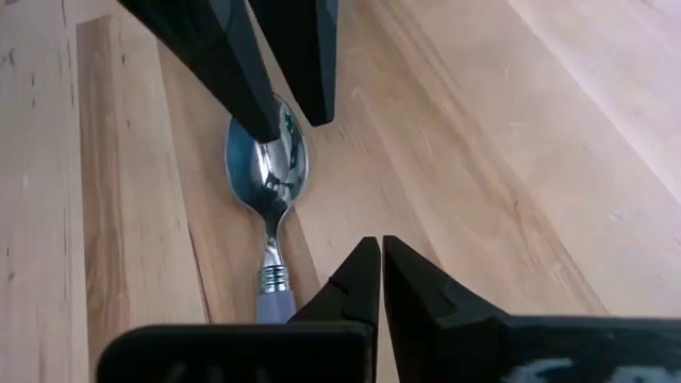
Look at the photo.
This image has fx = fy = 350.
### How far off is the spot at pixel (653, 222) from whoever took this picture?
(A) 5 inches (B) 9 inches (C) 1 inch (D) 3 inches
A

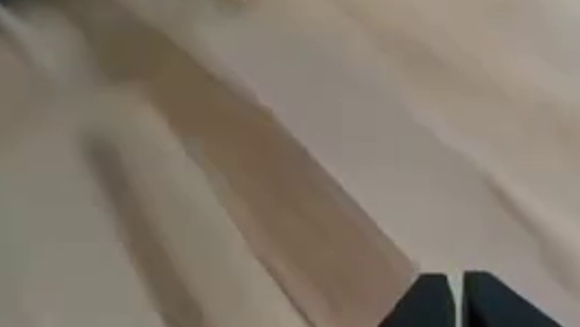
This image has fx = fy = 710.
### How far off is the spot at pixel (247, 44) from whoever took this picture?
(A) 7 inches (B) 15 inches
B

